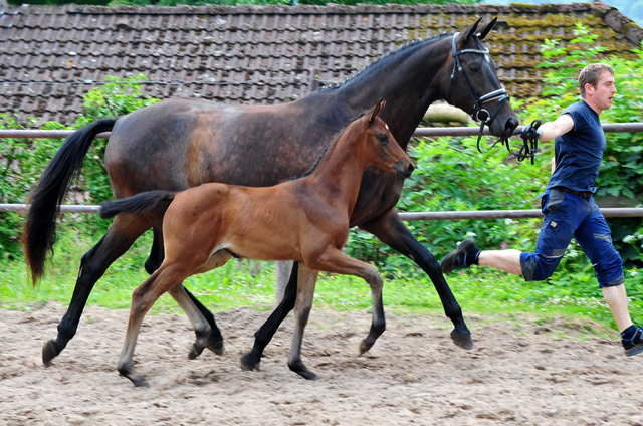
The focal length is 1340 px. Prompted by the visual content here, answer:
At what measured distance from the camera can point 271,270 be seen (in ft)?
42.4

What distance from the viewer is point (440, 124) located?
1562cm

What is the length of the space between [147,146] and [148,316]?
7.24 ft

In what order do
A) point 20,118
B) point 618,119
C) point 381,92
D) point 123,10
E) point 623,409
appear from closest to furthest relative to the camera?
1. point 623,409
2. point 381,92
3. point 618,119
4. point 20,118
5. point 123,10

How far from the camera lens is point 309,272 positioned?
26.9 ft

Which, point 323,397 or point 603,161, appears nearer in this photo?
point 323,397

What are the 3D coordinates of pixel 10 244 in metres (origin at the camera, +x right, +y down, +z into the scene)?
(-3.16, 0.32, 13.59)

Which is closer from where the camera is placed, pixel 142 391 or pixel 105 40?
pixel 142 391

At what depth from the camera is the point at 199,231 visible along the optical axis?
7.58m

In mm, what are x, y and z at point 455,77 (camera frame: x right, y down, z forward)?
(836, -842, 8336)

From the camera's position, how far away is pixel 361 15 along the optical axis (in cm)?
2200

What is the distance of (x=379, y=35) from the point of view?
20.9 metres

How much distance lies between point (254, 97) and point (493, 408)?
12462 millimetres

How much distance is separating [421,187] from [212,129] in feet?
15.8

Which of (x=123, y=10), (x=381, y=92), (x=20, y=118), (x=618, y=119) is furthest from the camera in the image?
(x=123, y=10)

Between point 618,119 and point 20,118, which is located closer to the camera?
point 618,119

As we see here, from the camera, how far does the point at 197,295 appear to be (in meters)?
11.5

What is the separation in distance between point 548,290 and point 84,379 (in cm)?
465

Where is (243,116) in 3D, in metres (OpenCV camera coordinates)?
(-0.50, -0.62, 8.61)

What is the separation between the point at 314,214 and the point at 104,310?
3583mm

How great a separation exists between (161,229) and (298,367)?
1.61 metres

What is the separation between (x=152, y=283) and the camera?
25.4 feet

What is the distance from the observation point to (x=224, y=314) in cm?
1045
